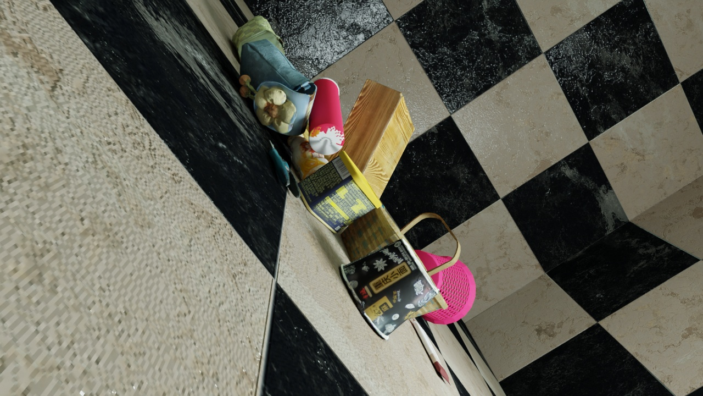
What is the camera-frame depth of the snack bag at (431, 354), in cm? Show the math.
Edge pixels: (416, 319), (448, 384)
Physical span across the view ≈ 16.1 cm
Span in pixels = √((448 − 416)² + (384 − 319)²) = 72 px
Focal length ≈ 500 px
Depth = focal length × physical span / span in pixels = 500 × 16.1 / 72 = 111.8 cm
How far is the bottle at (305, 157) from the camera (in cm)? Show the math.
Edge pixels: (289, 136), (314, 172)
Physical span across the view ≈ 8.5 cm
Span in pixels = √((314 − 289)² + (172 − 136)²) = 44 px
Depth = focal length × physical span / span in pixels = 500 × 8.5 / 44 = 96.6 cm
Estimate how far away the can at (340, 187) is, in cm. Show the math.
Edge pixels: (318, 168), (356, 219)
Physical span across the view ≈ 11.4 cm
Span in pixels = √((356 − 318)² + (219 − 168)²) = 64 px
Depth = focal length × physical span / span in pixels = 500 × 11.4 / 64 = 89.1 cm
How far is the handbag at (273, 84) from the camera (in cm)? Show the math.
Edge pixels: (238, 50), (308, 118)
Physical span across the view ≈ 18.5 cm
Span in pixels = √((308 − 238)² + (118 − 50)²) = 98 px
Depth = focal length × physical span / span in pixels = 500 × 18.5 / 98 = 94.4 cm
